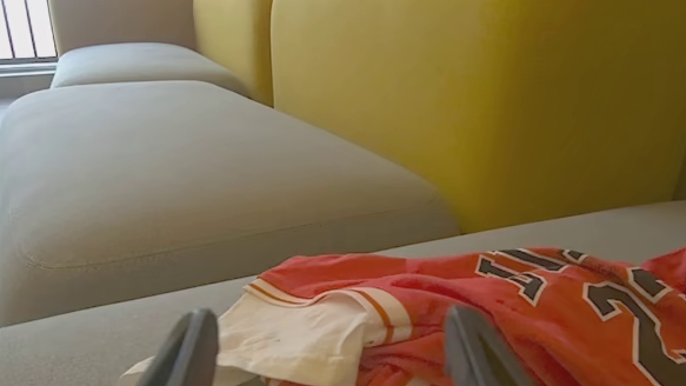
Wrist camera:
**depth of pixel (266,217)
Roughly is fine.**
~0.67 m

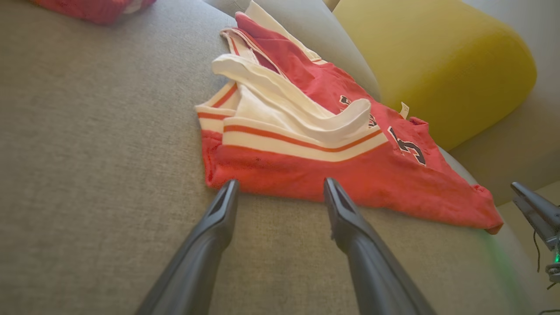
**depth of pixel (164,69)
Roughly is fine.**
~0.14 m

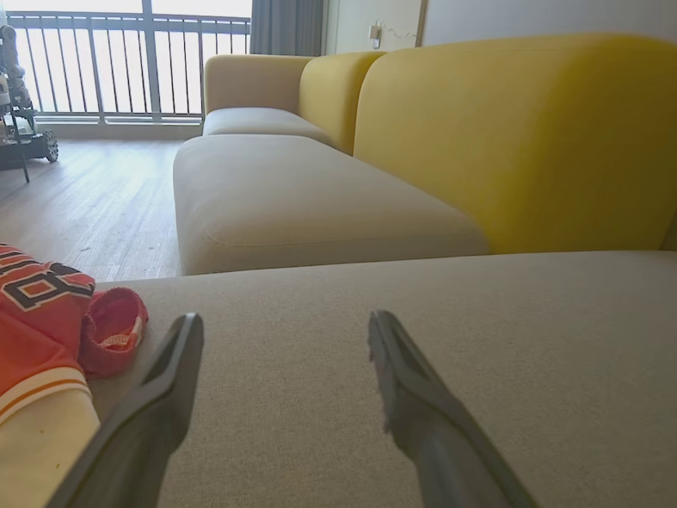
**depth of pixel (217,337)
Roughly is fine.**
~0.36 m

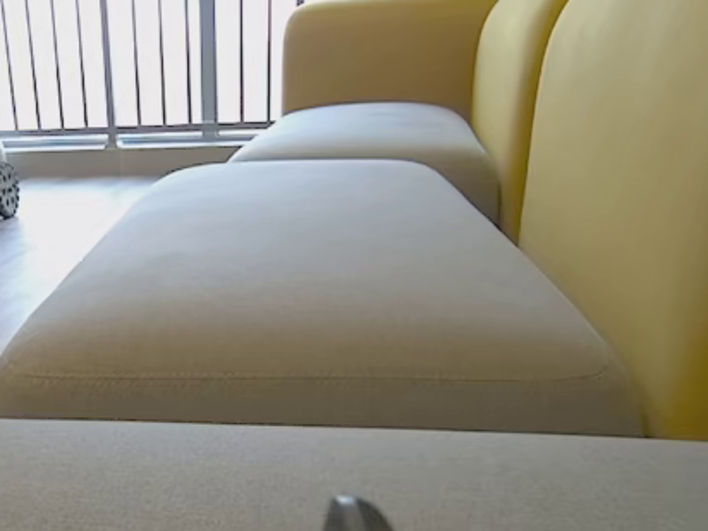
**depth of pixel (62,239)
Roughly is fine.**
~2.58 m

